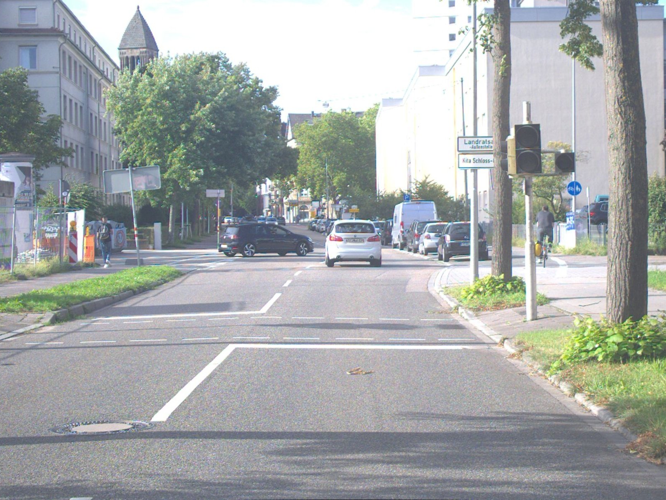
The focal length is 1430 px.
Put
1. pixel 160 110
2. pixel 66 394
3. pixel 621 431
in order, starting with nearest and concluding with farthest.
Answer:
pixel 621 431 → pixel 66 394 → pixel 160 110

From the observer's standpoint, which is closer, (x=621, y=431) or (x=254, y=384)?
(x=621, y=431)

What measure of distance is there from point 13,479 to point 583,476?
3.61 metres

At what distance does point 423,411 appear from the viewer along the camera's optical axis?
39.6 ft

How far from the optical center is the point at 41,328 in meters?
23.5

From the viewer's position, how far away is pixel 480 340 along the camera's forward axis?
66.1ft

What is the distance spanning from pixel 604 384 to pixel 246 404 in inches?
127

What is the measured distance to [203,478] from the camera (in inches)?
347

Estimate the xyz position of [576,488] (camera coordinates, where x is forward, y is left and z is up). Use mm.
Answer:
(8642, -1479, -1437)

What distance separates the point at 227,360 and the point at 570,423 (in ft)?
21.0

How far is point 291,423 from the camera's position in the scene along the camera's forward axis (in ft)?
37.1

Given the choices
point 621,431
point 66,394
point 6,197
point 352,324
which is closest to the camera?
point 621,431

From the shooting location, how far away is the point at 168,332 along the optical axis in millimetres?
21902

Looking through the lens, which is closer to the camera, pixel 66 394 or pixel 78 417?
pixel 78 417

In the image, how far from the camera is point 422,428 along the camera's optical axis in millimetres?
11086

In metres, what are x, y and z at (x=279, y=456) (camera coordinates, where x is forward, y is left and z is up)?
(9.74, 0.36, -1.40)

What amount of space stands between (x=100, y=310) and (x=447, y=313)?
6.62m

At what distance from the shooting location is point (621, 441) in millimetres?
10555

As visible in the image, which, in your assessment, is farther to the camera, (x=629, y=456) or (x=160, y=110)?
(x=160, y=110)

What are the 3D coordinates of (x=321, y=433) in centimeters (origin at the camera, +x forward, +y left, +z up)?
(1084, 8, -139)

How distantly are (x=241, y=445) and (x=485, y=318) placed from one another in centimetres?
1416

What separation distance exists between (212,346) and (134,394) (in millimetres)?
5579

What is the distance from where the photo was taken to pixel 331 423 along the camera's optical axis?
11390mm
